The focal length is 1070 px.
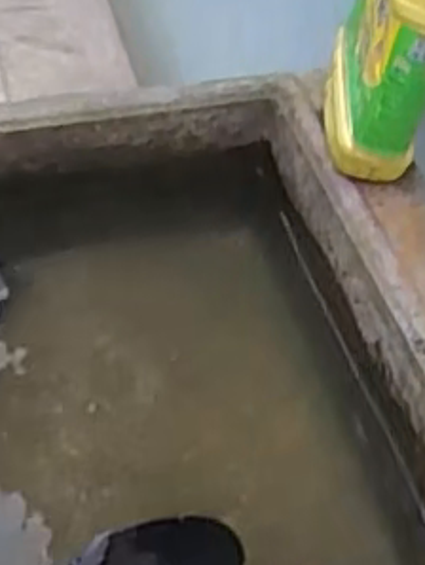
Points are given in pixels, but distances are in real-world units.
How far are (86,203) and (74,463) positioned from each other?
0.705ft

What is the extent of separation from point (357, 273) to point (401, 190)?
0.082 m

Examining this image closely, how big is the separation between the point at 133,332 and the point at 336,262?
0.167 metres

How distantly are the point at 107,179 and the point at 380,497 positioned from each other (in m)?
0.324

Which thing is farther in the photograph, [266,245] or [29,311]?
[266,245]

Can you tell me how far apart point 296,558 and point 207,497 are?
0.249 ft

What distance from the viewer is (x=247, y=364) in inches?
31.77

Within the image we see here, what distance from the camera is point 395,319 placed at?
2.263 feet

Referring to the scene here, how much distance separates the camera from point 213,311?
829 mm

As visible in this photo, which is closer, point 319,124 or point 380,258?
point 380,258

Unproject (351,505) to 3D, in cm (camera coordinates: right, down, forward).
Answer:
(9.7, 15.5, 73.8)

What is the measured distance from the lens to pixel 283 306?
83.6 cm

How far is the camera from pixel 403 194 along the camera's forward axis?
771 millimetres

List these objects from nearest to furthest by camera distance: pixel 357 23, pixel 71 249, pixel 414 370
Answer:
pixel 414 370
pixel 357 23
pixel 71 249

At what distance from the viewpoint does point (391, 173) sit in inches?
29.37

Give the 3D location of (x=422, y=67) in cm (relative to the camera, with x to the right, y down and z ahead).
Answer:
(13.1, -13.5, 66.6)

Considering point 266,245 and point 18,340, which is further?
point 266,245

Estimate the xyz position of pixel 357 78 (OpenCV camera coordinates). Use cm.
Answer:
(10.2, -14.4, 75.2)

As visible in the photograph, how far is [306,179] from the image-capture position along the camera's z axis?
2.597 ft

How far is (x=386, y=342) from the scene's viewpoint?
70.2 centimetres

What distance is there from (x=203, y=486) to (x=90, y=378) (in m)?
0.114

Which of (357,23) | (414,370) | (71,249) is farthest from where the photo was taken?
(71,249)

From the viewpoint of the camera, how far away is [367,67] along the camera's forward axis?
722mm
